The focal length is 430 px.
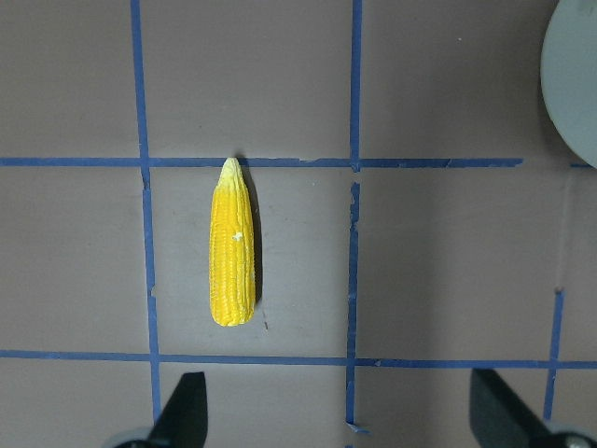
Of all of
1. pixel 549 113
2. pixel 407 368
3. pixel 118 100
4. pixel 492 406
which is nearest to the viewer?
pixel 492 406

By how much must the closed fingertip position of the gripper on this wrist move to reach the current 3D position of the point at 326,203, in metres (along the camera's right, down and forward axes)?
(0.016, -0.080, 0.332)

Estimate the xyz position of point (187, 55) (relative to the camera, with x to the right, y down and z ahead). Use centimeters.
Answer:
(-12.6, -18.3, 46.9)

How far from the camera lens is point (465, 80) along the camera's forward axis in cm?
46.3

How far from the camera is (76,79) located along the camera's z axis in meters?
0.48

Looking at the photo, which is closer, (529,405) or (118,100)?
(118,100)

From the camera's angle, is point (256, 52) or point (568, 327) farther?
point (568, 327)

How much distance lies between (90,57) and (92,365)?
0.37m

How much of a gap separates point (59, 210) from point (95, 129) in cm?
10.6

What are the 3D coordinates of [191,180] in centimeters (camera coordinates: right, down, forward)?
(-12.7, -4.9, 49.4)

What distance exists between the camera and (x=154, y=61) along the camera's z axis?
1.547 ft

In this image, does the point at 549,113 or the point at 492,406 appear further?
the point at 549,113

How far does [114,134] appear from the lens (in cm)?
48.7

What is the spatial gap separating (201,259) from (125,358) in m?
0.16

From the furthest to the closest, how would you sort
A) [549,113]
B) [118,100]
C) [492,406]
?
1. [118,100]
2. [549,113]
3. [492,406]

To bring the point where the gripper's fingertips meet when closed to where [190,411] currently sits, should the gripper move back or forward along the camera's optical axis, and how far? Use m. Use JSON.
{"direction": "back", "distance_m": 0.035}

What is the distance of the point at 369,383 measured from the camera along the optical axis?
0.53m

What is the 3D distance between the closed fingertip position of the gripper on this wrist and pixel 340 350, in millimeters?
375

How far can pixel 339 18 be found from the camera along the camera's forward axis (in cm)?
45.7

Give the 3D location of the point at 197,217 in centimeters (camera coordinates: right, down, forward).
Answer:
(-12.2, -0.7, 50.1)

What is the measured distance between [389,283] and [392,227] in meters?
0.07

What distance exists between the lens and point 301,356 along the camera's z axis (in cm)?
52.5

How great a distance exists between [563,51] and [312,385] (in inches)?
17.94

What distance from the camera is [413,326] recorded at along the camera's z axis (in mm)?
513

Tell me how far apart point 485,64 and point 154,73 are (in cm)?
35.8

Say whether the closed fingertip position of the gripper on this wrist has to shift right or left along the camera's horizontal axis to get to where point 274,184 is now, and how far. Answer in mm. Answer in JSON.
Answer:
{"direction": "left", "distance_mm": 44}

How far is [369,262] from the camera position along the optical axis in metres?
0.50
